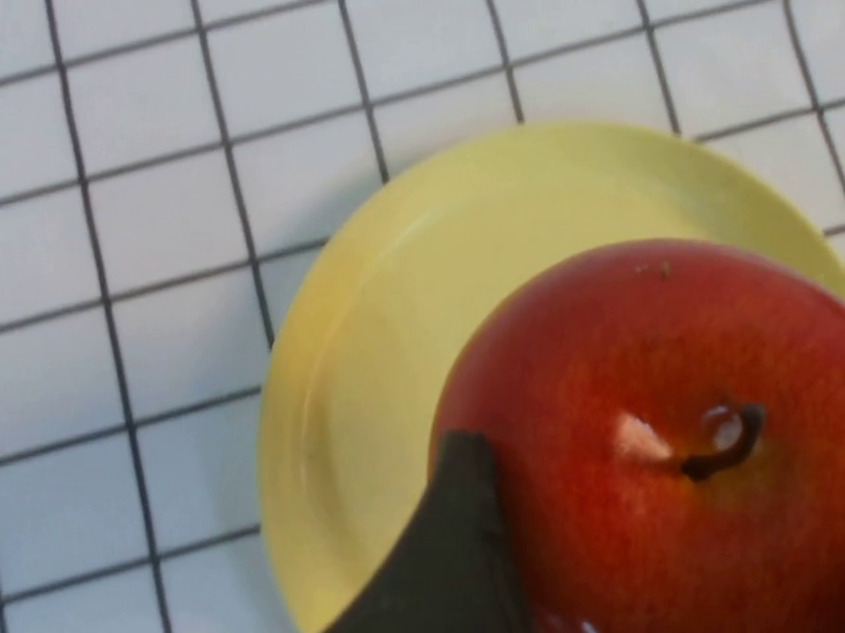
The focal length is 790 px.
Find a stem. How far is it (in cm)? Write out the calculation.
Location: (696, 467)
Endpoints: (692, 480), (765, 413)
Size in pixels = √((765 − 692)² + (480 − 413)²) = 99 px
Physical size ≈ 1.1 cm
Depth = focal length × physical size ÷ size in pixels = 790 × 1.1 ÷ 99 = 8.8 cm
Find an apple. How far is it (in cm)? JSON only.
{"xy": [652, 389], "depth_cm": 9.9}
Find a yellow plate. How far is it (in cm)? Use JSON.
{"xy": [427, 257], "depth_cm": 26.0}
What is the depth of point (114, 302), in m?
0.27
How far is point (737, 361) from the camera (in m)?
0.10
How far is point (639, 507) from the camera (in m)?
0.09
